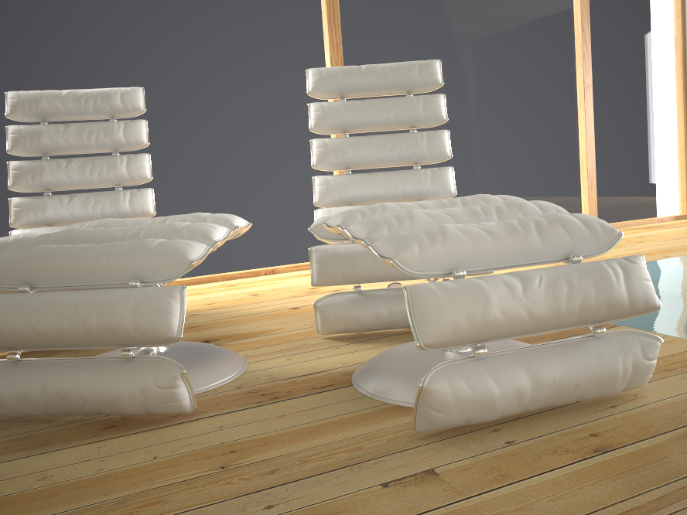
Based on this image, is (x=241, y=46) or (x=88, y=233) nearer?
(x=88, y=233)

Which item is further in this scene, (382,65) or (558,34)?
(558,34)

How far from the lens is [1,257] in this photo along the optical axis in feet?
5.50

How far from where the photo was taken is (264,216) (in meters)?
3.75

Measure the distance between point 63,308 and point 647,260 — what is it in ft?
8.94

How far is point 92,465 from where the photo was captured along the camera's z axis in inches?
52.2

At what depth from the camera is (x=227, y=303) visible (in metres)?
2.97

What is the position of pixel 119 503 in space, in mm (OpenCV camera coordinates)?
(-373, 408, 1161)

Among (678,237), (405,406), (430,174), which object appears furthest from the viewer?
(678,237)

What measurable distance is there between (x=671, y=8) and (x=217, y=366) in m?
4.64

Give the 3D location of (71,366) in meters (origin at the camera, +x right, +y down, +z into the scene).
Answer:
(-0.61, 0.24, 1.55)

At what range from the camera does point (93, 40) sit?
3.31 metres

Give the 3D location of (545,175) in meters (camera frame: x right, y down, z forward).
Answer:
(1.35, -0.55, 4.55)

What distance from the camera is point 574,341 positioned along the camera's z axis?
1.41 m

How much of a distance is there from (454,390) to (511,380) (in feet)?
0.40

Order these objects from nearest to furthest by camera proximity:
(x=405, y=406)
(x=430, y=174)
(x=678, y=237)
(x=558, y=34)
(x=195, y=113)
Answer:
(x=405, y=406)
(x=430, y=174)
(x=195, y=113)
(x=678, y=237)
(x=558, y=34)

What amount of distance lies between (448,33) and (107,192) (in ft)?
7.71

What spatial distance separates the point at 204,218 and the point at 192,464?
0.79 meters

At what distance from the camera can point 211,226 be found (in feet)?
5.80

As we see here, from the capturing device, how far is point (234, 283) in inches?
139

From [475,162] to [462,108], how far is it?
344 mm

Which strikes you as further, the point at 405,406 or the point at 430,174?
the point at 430,174

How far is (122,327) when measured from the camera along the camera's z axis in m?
1.48
